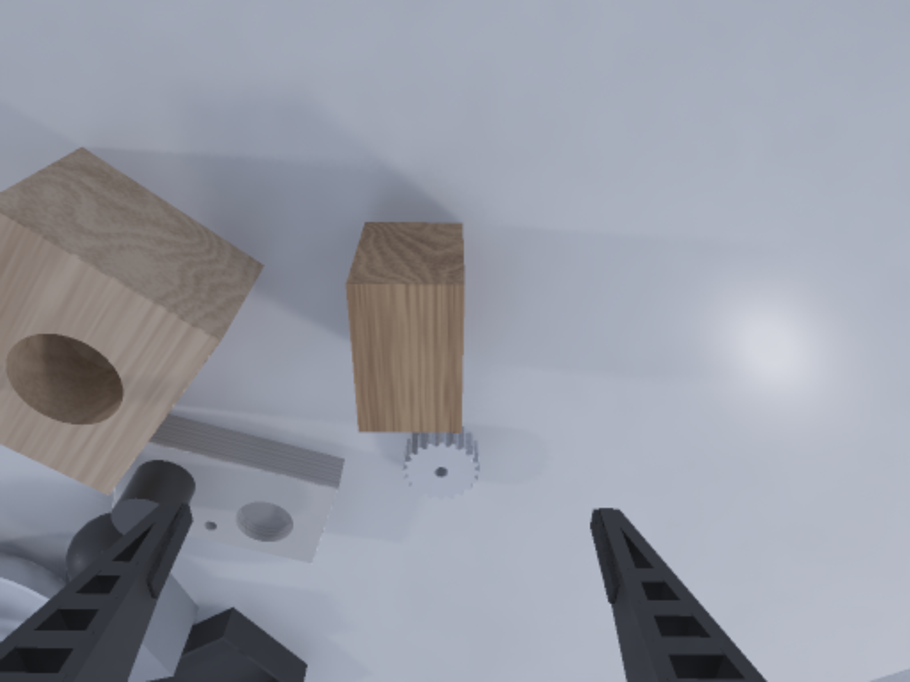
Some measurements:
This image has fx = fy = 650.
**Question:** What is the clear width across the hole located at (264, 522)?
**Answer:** 2.6 cm

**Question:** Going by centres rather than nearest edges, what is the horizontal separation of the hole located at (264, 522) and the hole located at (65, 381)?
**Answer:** 11.1 cm

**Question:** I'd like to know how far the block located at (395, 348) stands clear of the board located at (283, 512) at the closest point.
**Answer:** 6.1 cm

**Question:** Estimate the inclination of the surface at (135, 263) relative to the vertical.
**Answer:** 0 deg

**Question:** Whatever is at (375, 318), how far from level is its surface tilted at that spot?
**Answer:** 0 deg

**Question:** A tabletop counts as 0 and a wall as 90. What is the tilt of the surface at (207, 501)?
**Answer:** 0 deg

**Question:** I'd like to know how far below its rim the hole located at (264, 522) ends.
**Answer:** 0.8 cm

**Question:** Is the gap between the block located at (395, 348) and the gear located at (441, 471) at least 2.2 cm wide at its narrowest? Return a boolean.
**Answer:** True

